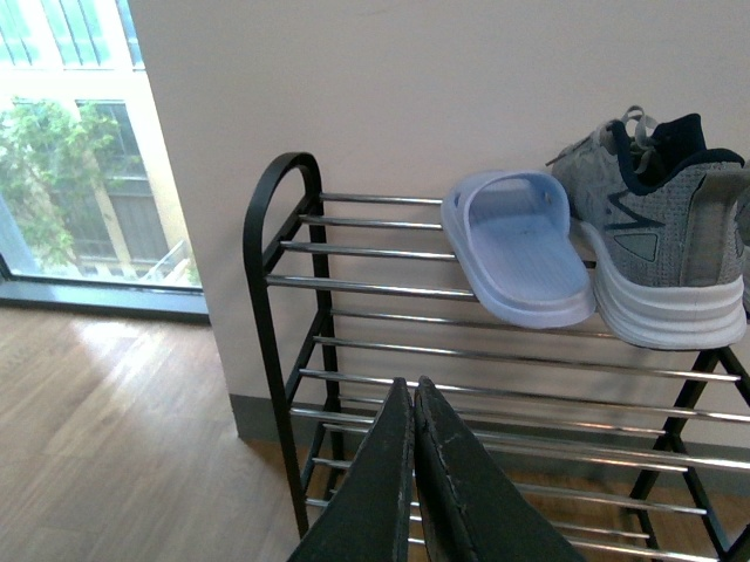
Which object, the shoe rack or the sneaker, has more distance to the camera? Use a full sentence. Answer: Looking at the shoe rack and the sneaker, the one further back is the shoe rack.
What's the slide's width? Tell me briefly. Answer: The estimated width of the slide is 0.092 metres.
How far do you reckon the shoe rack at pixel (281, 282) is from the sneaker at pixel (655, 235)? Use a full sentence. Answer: The sneaker lies at a distance from the shoe rack of about 0.265 metres.
